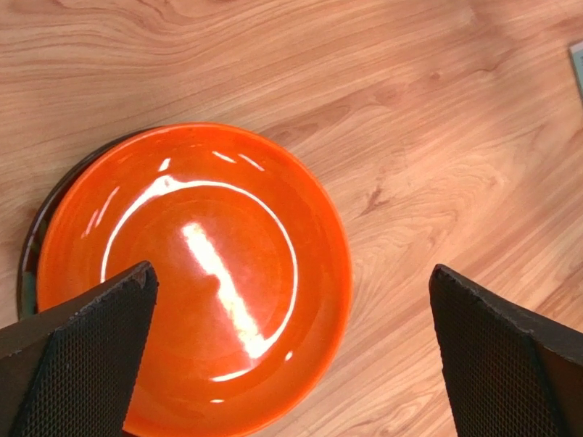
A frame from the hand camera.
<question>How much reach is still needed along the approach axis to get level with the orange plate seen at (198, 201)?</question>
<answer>The approach-axis offset between the TCP and the orange plate seen at (198, 201) is 80 mm.</answer>
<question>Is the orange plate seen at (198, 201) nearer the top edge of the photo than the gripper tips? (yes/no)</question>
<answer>Yes.</answer>
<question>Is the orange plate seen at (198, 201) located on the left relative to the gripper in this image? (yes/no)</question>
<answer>yes</answer>
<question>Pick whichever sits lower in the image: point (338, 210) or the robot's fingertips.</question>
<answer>In the image, the robot's fingertips appear lower than point (338, 210).</answer>
